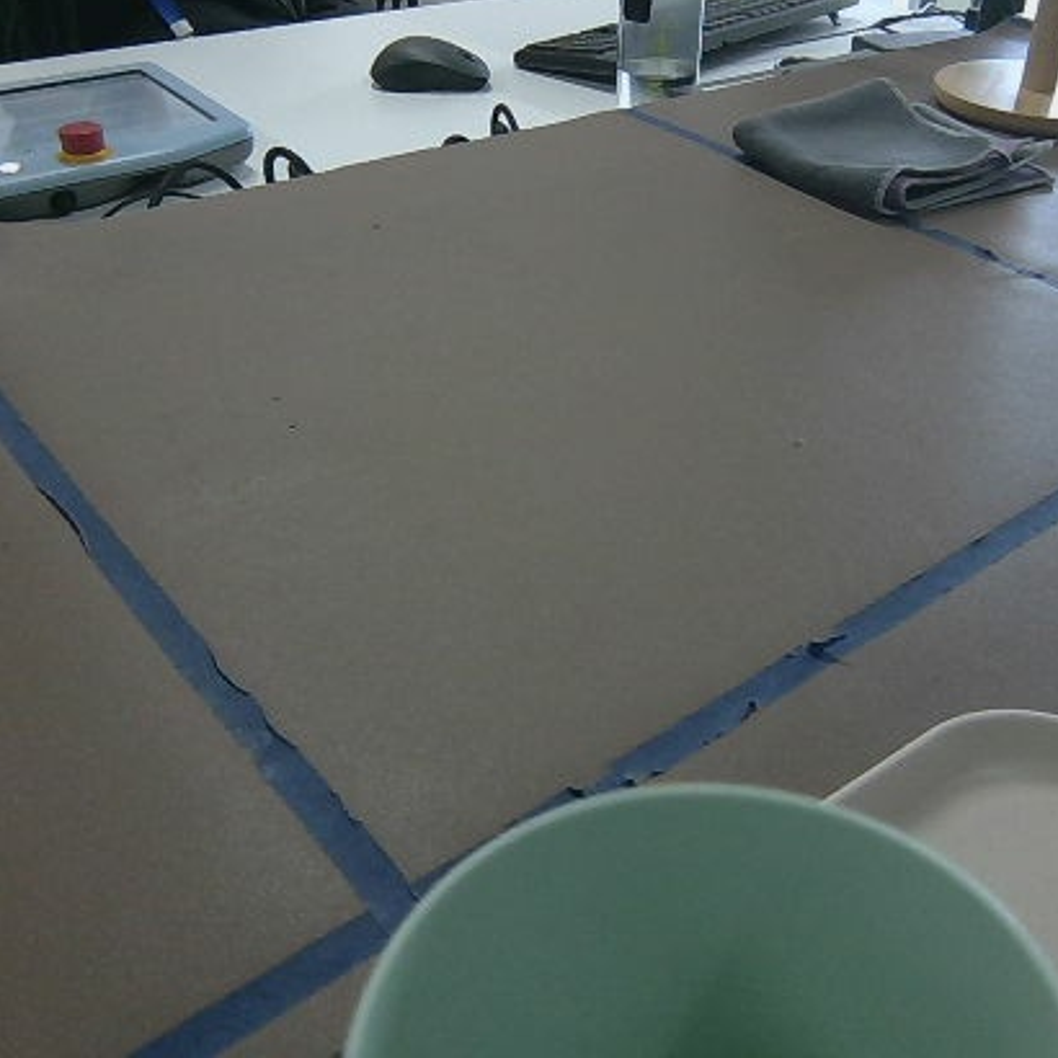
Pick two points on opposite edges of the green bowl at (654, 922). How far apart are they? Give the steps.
True span ≈ 7.8 cm
Opposite edges: (409, 921), (1015, 921)
Apparent span = 1015 - 409 = 606 px
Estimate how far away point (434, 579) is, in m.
0.34
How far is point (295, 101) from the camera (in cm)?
104.8
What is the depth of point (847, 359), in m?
0.46
